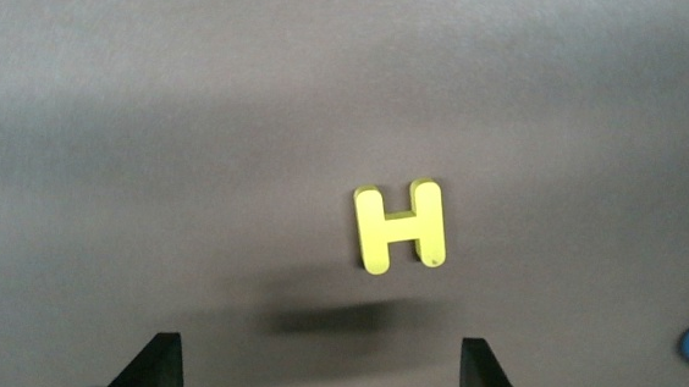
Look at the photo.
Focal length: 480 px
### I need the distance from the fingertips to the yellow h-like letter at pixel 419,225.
about 2.3 inches

